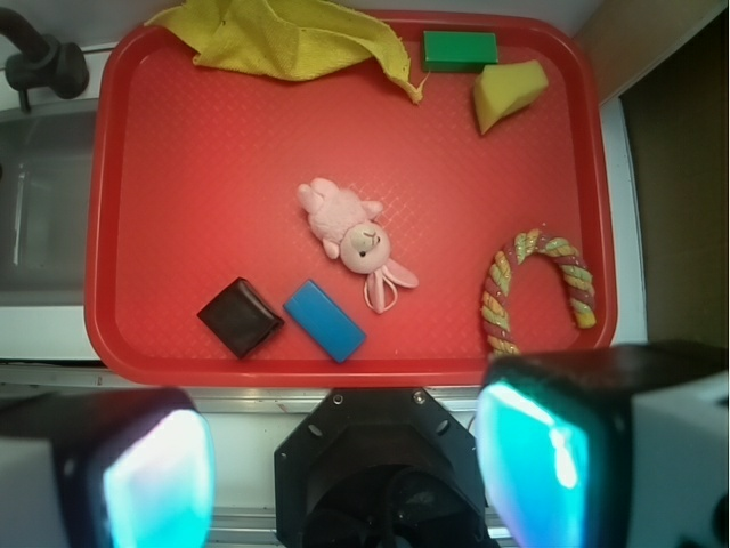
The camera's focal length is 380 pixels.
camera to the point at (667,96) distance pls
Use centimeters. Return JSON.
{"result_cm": 26.9}
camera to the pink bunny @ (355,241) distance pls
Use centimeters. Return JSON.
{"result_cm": 26.6}
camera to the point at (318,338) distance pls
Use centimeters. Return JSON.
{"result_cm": 28.1}
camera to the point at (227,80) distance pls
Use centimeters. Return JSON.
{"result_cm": 30.6}
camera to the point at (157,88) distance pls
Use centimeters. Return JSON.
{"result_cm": 30.4}
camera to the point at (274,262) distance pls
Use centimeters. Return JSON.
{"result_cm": 29.5}
